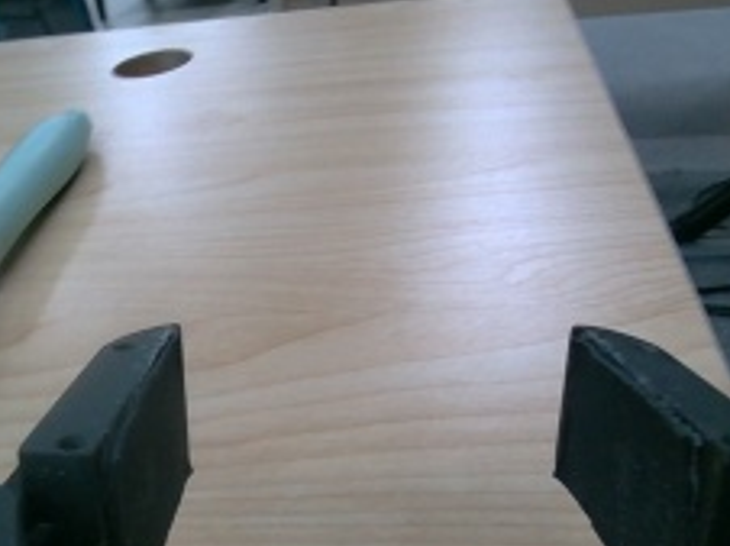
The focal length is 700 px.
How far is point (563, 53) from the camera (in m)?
0.348
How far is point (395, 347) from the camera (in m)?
0.196
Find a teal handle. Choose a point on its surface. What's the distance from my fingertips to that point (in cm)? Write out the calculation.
Where the fingertips would meet: pixel (389, 408), depth ≈ 11.2 cm
Teal handle: pixel (43, 159), depth ≈ 28.1 cm
Forward = object depth - fingertip depth = 28.1 - 11.2 = 16.9 cm
Right of the fingertips ≈ -12.5 cm
Down from the fingertips ≈ -8.8 cm
Distance = sqrt(forward^2 + right^2 + down^2) = sqrt(16.9^2 + (-12.5)^2 + (-8.8)^2) = 22.8 cm
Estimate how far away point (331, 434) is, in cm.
17.4
